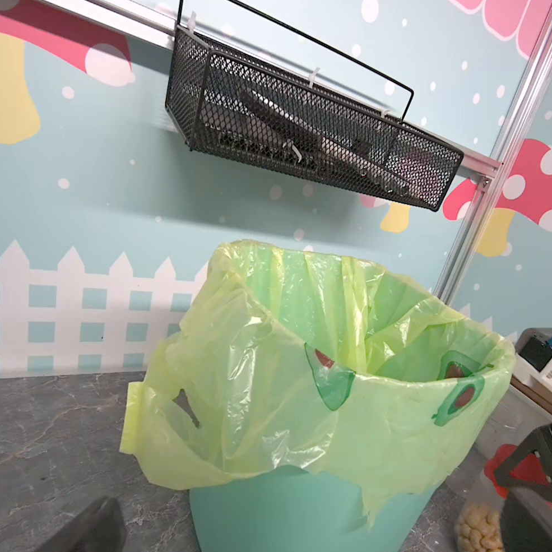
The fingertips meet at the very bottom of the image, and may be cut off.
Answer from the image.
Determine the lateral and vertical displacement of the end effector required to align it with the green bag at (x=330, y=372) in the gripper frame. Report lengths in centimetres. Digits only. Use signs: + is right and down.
1.2, 2.9
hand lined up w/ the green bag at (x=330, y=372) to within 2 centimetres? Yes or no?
No.
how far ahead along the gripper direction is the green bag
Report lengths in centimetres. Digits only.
9.9
